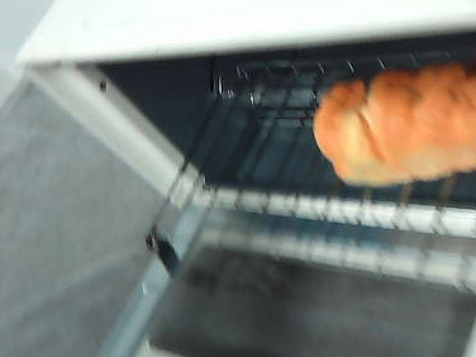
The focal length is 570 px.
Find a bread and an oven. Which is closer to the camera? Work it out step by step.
Bread: pixel (433, 122), depth ≈ 28.1 cm
Oven: pixel (306, 324), depth ≈ 40.2 cm
Compare the depths: 28.1 < 40.2
Answer: bread
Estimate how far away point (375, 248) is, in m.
0.394
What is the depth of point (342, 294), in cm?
40.1
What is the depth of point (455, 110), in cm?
27.5
